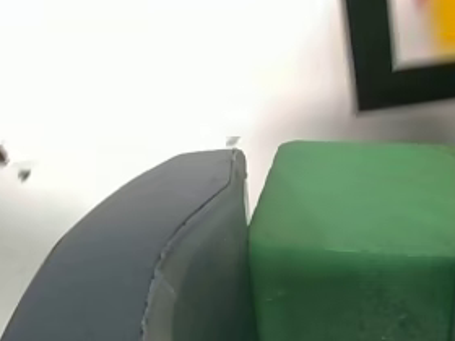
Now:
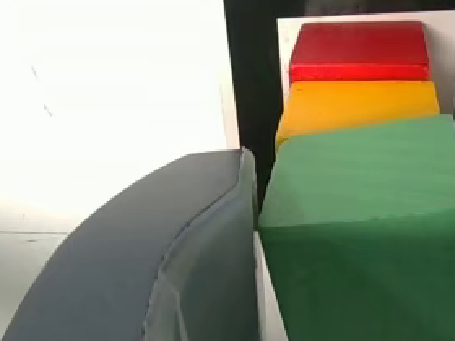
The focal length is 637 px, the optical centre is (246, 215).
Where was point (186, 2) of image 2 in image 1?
out of view
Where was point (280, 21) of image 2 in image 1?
out of view
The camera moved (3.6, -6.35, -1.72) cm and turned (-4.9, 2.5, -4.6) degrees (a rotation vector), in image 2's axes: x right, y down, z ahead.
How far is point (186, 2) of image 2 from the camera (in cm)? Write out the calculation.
In image 1: out of view, so can't triangulate
Estimated depth: about 22.0 cm
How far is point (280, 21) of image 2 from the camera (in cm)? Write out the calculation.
In image 1: out of view, so can't triangulate
Estimated depth: about 21.8 cm
